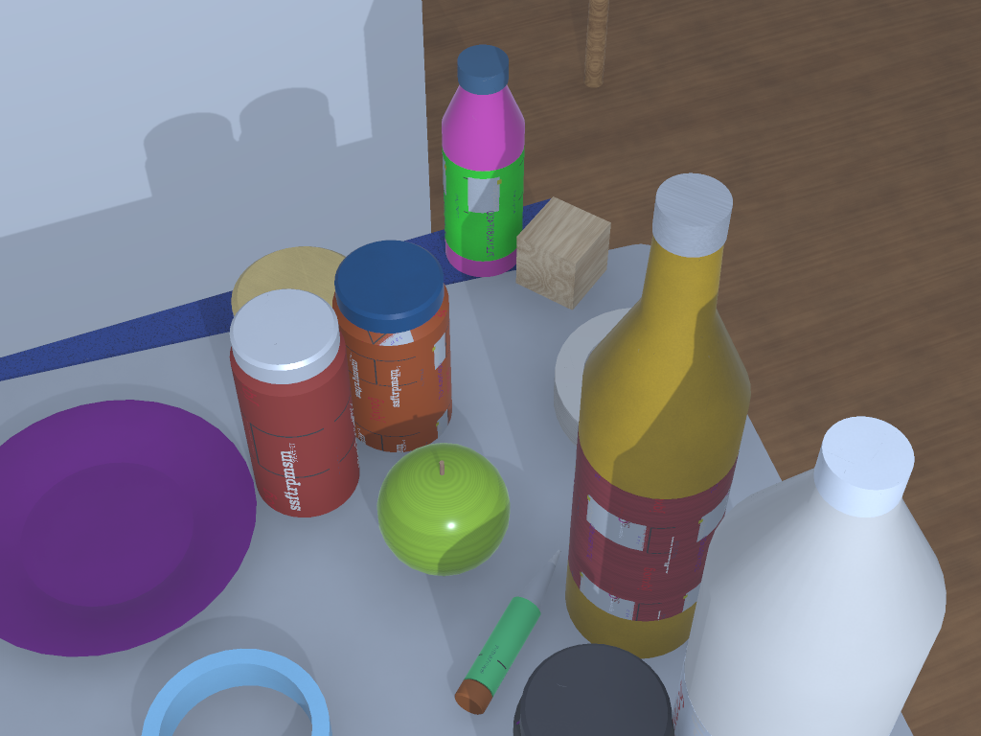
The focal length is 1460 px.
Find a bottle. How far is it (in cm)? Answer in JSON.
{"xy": [483, 166], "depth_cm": 87.9}
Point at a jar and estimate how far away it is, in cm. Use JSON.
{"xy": [295, 402], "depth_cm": 74.7}
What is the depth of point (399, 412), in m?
0.827
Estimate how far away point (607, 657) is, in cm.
63.0
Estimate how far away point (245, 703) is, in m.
0.761
